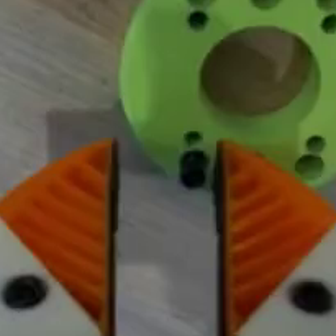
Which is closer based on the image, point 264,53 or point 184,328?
point 264,53

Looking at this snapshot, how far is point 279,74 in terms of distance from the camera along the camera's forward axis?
0.21 meters

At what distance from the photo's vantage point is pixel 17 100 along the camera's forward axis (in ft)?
0.71

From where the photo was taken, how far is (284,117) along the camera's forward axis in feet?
0.68

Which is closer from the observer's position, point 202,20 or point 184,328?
point 202,20

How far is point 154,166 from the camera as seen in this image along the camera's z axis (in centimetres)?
22.6

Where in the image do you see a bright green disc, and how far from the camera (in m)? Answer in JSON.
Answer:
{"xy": [264, 53], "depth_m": 0.203}

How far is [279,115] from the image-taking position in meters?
0.21

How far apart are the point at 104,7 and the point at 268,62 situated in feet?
0.19

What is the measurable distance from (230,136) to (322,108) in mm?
32

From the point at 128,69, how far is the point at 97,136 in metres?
0.04

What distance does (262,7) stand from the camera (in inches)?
7.01

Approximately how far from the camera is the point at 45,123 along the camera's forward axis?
0.720ft

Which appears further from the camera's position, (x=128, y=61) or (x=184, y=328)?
(x=184, y=328)

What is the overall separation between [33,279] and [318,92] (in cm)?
10.4

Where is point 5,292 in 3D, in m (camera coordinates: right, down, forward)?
(-0.039, 0.030, 0.146)

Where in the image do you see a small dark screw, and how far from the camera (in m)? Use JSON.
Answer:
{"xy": [192, 169], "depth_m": 0.215}

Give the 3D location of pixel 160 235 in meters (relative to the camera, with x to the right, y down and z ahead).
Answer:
(-0.003, 0.027, 0.241)

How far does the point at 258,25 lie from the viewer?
0.20 meters
